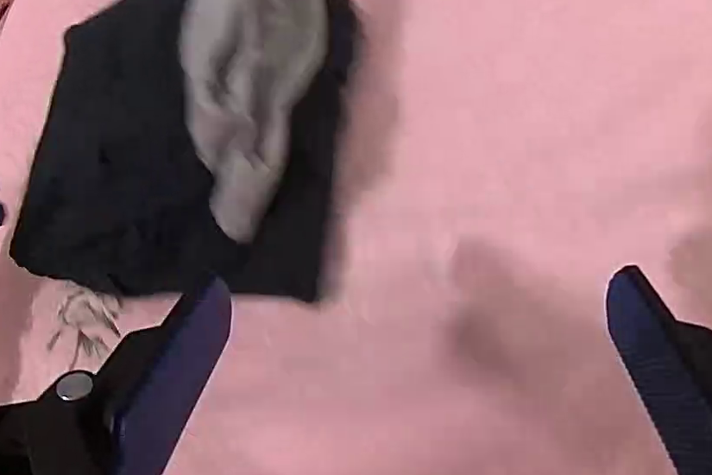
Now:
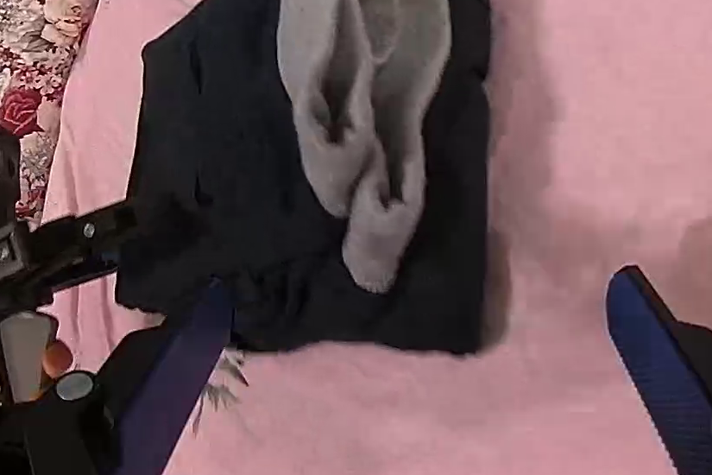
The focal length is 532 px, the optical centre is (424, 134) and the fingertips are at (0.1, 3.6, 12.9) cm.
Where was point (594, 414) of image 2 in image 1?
[411, 361]
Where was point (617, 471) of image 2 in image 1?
[429, 413]
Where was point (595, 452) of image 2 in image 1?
[411, 396]
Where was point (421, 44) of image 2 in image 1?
[295, 48]
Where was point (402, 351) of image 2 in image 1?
[253, 298]
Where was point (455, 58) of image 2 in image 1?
[325, 64]
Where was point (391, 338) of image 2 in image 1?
[244, 283]
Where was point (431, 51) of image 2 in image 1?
[302, 53]
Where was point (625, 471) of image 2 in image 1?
[436, 414]
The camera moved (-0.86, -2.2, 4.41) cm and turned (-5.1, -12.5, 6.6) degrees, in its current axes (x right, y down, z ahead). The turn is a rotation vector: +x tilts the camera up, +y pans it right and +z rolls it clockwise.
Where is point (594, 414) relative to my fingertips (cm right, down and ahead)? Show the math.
Same point in image 1: (411, 361)
Lens distortion: too large to triangulate
Depth by eye ≈ 14.6 cm
Right of the camera ≈ 5.4 cm
Down from the camera ≈ 8.9 cm
Offset = (right, down, depth) - fingertips = (5.4, 8.9, 14.6) - (0.1, 3.6, 12.9) = (5.3, 5.3, 1.7) cm
Between the fingers? no
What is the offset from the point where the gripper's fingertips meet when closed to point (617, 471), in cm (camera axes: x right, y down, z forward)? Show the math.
Same point in image 1: (429, 413)
Lens distortion: too large to triangulate
Depth by eye ≈ 13.2 cm
Right of the camera ≈ 6.0 cm
Down from the camera ≈ 10.4 cm
Offset = (right, down, depth) - fingertips = (6.0, 10.4, 13.2) - (0.1, 3.6, 12.9) = (5.9, 6.8, 0.3) cm
Between the fingers? no
